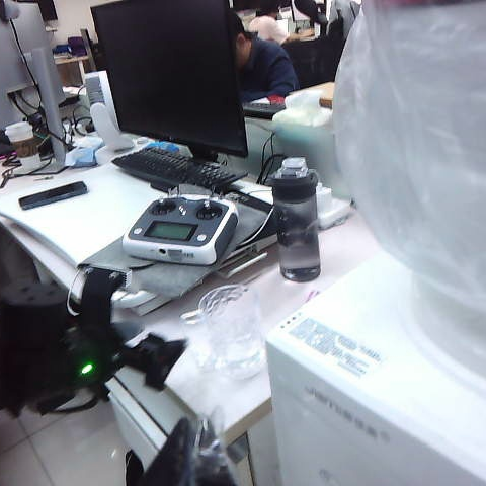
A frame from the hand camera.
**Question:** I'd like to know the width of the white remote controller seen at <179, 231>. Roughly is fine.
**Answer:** about 17 cm

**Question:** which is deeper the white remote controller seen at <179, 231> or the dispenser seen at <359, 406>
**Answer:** the white remote controller

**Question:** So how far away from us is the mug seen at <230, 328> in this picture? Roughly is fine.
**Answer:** about 68 cm

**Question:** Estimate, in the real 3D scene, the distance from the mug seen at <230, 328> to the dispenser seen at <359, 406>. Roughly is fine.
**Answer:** about 40 cm

